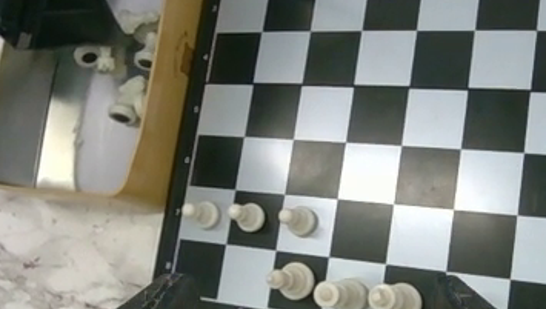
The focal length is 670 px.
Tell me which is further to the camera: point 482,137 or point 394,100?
point 394,100

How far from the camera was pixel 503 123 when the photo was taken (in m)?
0.329

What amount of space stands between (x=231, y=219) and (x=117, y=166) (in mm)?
101

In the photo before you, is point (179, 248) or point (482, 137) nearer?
point (482, 137)

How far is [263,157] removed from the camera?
1.256 feet

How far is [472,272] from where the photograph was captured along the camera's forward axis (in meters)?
0.317

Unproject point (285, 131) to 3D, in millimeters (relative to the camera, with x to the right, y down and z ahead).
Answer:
(8, -13, 381)

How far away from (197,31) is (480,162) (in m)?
0.195

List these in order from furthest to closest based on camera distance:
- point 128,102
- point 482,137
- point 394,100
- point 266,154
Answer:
1. point 128,102
2. point 266,154
3. point 394,100
4. point 482,137

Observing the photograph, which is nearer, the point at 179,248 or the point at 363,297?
the point at 363,297

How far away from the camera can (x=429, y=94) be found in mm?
349

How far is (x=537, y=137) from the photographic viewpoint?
32.0 centimetres

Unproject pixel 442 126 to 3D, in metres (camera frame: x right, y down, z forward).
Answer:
(0.088, -0.014, 0.342)

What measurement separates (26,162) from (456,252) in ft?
0.959

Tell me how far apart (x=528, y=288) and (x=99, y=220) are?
10.70 inches

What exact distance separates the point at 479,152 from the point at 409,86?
0.173 ft

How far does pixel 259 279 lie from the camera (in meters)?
0.365

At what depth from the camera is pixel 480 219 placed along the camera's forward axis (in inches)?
12.68

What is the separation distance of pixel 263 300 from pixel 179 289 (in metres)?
0.237

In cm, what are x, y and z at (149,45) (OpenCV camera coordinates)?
(-7.9, -7.1, 45.5)

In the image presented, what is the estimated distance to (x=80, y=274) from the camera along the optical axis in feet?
1.440

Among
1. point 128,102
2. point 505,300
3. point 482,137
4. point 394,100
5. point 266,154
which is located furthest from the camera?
point 128,102

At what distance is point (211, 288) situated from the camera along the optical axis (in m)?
0.377
